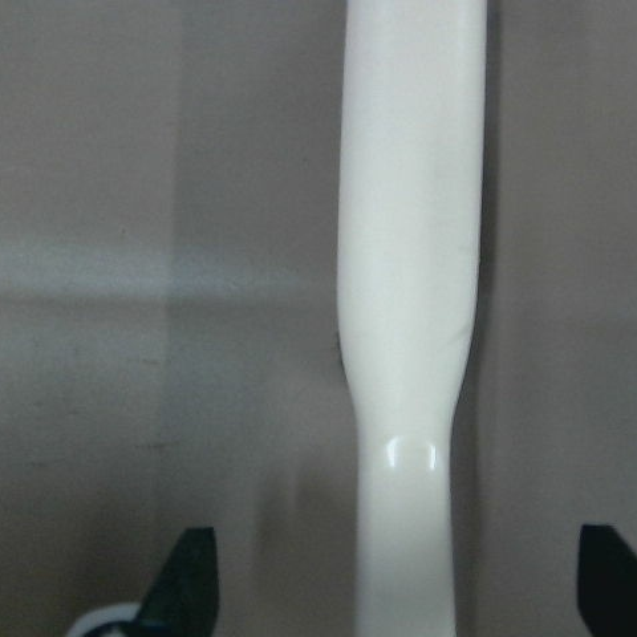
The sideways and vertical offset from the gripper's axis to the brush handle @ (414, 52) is 0.3 cm right and 12.8 cm up.
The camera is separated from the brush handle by 16.3 cm.
